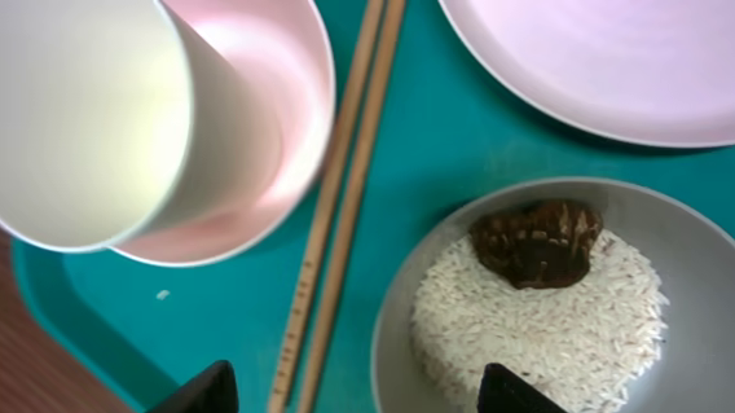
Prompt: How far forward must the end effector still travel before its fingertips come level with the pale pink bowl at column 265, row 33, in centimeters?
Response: roughly 12.0 centimeters

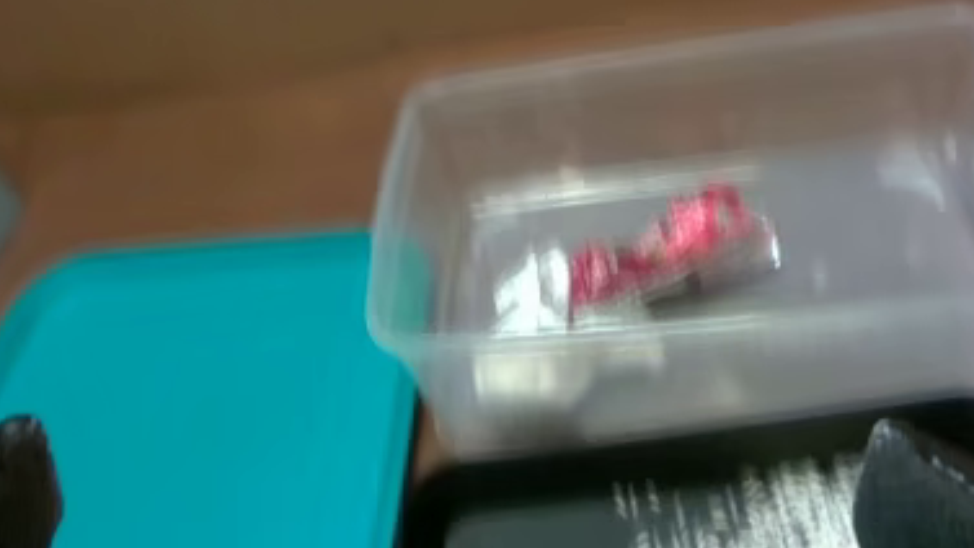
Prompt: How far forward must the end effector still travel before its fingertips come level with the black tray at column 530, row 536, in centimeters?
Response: roughly 21.2 centimeters

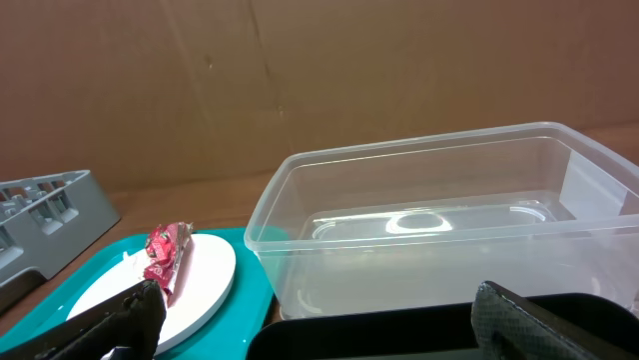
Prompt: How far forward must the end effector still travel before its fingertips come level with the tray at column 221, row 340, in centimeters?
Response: roughly 14.6 centimeters

